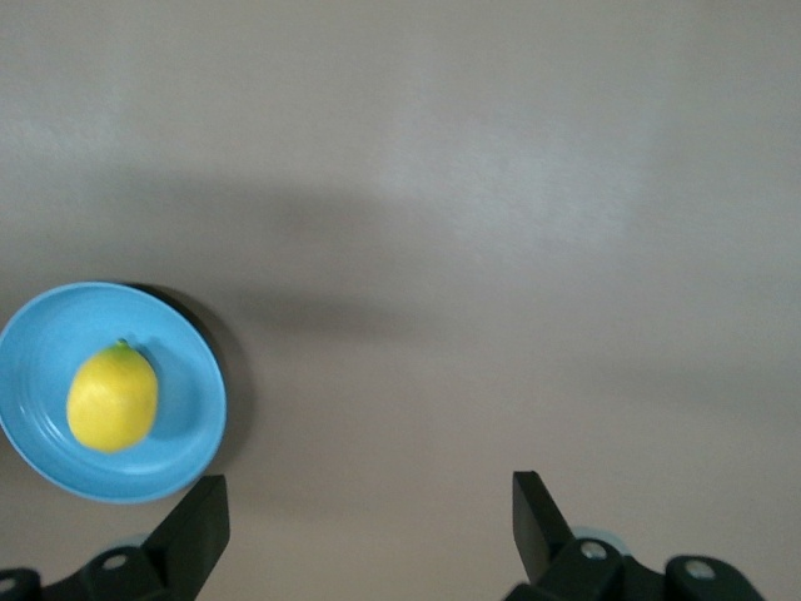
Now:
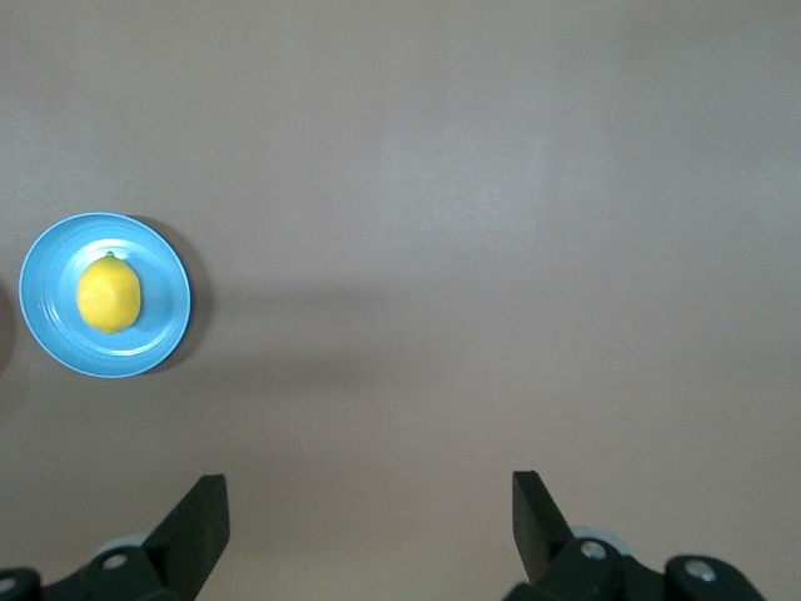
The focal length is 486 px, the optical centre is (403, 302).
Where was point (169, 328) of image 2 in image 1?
[199, 439]
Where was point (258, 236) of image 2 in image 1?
[327, 330]
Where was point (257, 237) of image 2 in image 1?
[325, 332]
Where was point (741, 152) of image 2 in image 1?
out of view
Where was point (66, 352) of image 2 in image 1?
[51, 454]
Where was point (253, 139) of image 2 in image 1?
[337, 197]
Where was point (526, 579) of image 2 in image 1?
on the gripper
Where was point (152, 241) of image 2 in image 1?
[179, 323]
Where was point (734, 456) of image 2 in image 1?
out of view
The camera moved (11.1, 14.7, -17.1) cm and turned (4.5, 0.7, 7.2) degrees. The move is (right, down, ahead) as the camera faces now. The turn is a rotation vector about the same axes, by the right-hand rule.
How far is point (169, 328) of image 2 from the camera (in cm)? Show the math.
Same point in image 1: (199, 439)
Lens distortion: small
Corrected for the turn = (199, 439) rotated by (-4.5, -0.7, -7.2) degrees = (208, 508)
Parallax in y = 508 - 328 = 180 px
Pixels from centre = 508 - 302 = 206 px
Depth = (focal length × move down - pixels from centre × move ahead) / parallax = (486 × 14.7 - 206 × (-17.1)) / 180 = (7144.2 - (-3522.6)) / 180 = 10666.8 / 180 = 59.3 cm
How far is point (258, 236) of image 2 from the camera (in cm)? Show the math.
Same point in image 1: (327, 330)
Lens distortion: small
Corrected for the turn = (327, 330) rotated by (-4.5, -0.7, -7.2) degrees = (327, 378)
Parallax in y = 378 - 236 = 142 px
Pixels from centre = 378 - 302 = 76 px
Depth = (focal length × move down - pixels from centre × move ahead) / parallax = (486 × 14.7 - 76 × (-17.1)) / 142 = (7144.2 - (-1299.6)) / 142 = 8443.8 / 142 = 59.5 cm
